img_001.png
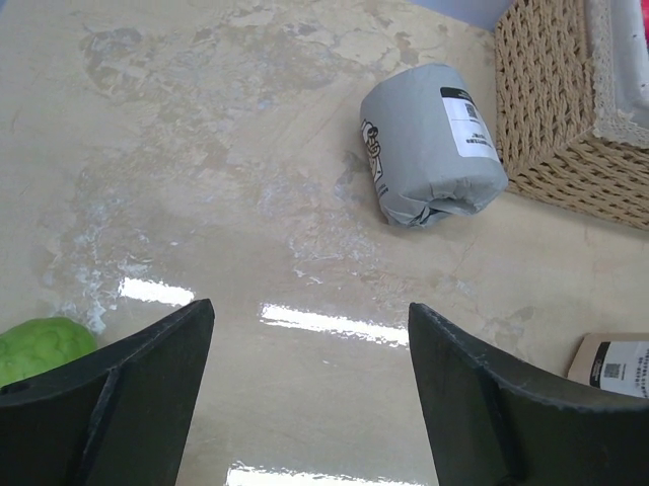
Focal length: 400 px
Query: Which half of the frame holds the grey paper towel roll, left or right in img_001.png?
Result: right
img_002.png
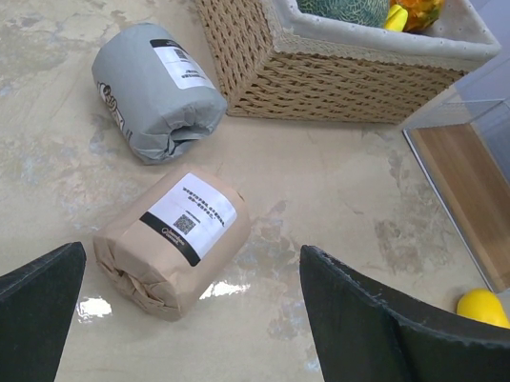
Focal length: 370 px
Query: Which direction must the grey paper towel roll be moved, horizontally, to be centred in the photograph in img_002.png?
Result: right
